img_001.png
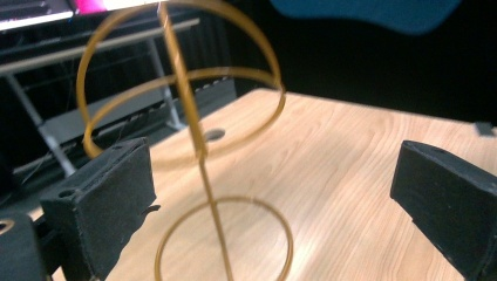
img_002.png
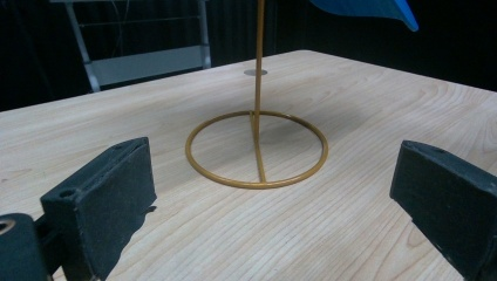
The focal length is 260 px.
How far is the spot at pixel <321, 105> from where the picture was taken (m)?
0.39

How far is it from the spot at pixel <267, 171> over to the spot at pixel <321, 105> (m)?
0.19

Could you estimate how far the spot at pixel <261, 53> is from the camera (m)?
0.24

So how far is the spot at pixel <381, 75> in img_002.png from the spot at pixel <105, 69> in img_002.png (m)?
1.55

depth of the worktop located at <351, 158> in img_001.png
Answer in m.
0.41

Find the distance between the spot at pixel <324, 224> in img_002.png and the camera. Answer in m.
0.20

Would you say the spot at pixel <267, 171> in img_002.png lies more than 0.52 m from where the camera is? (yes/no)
no

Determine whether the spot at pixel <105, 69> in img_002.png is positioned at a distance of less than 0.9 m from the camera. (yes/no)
no

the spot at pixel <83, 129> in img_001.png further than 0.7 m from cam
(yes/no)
yes

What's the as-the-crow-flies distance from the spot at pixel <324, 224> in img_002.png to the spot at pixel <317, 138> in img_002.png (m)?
0.13

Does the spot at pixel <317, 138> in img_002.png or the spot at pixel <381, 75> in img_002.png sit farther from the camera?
spot at pixel <381, 75> in img_002.png

